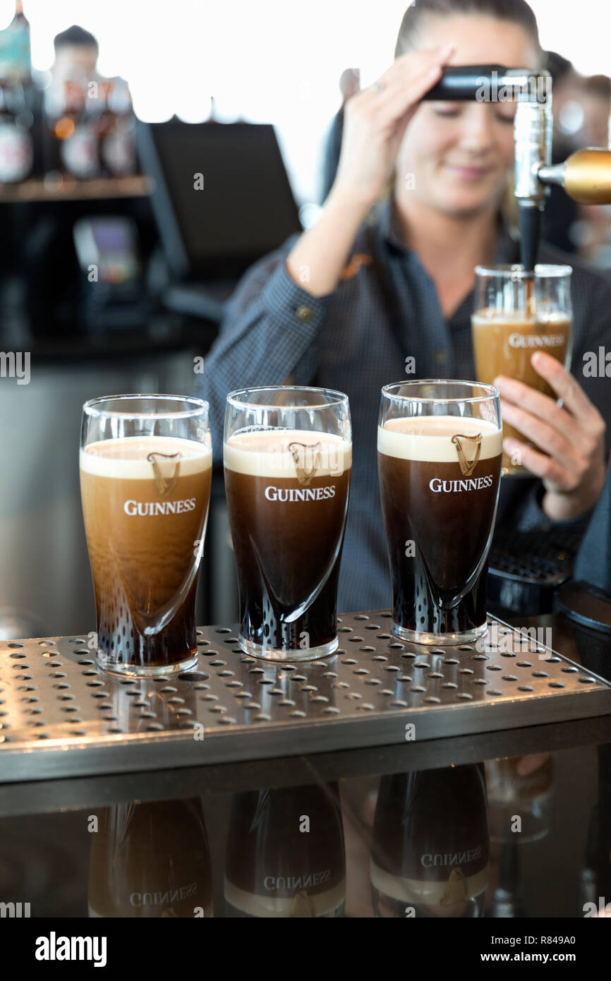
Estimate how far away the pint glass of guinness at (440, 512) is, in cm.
87.9
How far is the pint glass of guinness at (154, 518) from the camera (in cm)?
80.8
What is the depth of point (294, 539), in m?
0.847
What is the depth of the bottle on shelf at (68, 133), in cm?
348.0
